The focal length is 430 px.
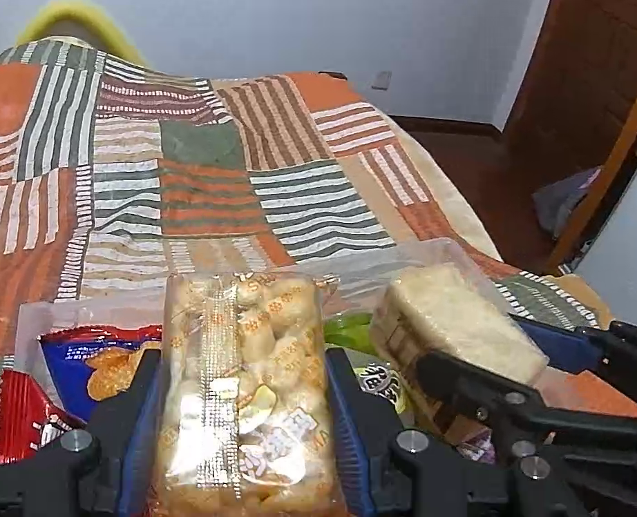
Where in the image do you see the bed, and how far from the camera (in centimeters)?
(177, 179), 45.7 centimeters

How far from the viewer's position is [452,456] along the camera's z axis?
0.076 metres

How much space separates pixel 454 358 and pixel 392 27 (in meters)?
1.752

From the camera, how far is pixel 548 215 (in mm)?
1583

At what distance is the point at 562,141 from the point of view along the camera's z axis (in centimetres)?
176.7

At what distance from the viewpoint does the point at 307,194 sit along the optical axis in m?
0.510

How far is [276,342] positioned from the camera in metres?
0.113

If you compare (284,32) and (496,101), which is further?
(496,101)

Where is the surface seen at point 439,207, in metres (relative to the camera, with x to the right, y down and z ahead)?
(0.155, -0.064, 0.526)

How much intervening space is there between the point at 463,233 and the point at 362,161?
0.165m

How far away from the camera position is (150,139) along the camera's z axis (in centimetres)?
47.2

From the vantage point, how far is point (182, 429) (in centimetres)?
9.3

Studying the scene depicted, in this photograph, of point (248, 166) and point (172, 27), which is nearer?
point (248, 166)

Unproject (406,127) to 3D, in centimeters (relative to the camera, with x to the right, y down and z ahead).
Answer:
(44.3, -62.9, 197.2)

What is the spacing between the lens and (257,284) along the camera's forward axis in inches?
4.87

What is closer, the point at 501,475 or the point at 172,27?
the point at 501,475

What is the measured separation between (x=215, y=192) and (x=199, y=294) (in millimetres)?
374

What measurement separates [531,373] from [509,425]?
0.053m
